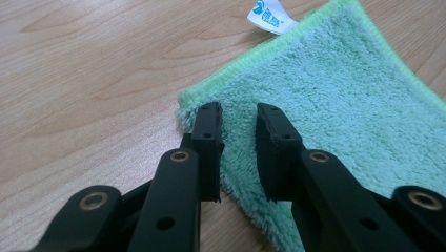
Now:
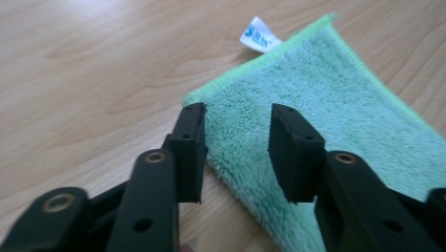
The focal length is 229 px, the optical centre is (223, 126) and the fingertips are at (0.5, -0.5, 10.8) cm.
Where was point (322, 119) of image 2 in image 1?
[343, 115]
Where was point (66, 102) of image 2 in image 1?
[44, 85]
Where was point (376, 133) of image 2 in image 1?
[405, 131]
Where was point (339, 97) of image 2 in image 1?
[362, 88]
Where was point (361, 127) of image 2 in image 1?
[388, 124]
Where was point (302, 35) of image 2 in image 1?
[322, 12]
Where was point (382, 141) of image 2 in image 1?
[413, 140]
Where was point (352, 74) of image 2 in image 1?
[378, 61]
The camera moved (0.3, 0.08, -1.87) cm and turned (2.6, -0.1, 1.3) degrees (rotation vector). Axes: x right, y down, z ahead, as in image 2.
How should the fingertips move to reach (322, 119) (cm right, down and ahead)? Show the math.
Same point in image 1: (343, 115)
Lens distortion: small
Corrected for the turn = (343, 115) rotated by (-2.6, 0.1, -1.3) degrees = (343, 123)
Shift in x = 343 - 322 = 21 px
Pixels from centre = 343 - 223 = 120 px
Depth = (focal length · move right - pixels from centre · move ahead) / shift = (229 · 0.3 - 120 · (-1.87)) / 21 = (68.7 - (-224.4)) / 21 = 293.1 / 21 = 14.0 cm
Right of the camera = (x - centre x) · depth / focal length = (322 - 223) · 14.0 / 229 = 6.1 cm
Down from the camera = (y - centre y) · depth / focal length = (119 - 126) · 14.0 / 229 = -0.4 cm
From the fingertips = (right, down, depth) - fingertips = (6.1, -0.4, 14.0) - (0.5, -0.5, 10.8) = (5.6, 0.1, 3.2) cm
Would the fingertips close on that exact spot? no
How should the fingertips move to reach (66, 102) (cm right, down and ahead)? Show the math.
Same point in image 1: (44, 85)
Lens distortion: small
Corrected for the turn = (44, 85) rotated by (-2.6, 0.1, -1.3) degrees = (45, 100)
Shift in x = 45 - 66 = -21 px
Pixels from centre = 45 - 223 = -178 px
Depth = (focal length · move right - pixels from centre · move ahead) / shift = (229 · 0.3 - (-178) · (-1.87)) / (-21) = (68.7 - 332.86) / (-21) = -264.16 / (-21) = 12.6 cm
Right of the camera = (x - centre x) · depth / focal length = (66 - 223) · 12.6 / 229 = -8.6 cm
Down from the camera = (y - centre y) · depth / focal length = (102 - 126) · 12.6 / 229 = -1.3 cm
From the fingertips = (right, down, depth) - fingertips = (-8.6, -1.3, 12.6) - (0.5, -0.5, 10.8) = (-9.1, -0.8, 1.8) cm
Would the fingertips close on that exact spot? no
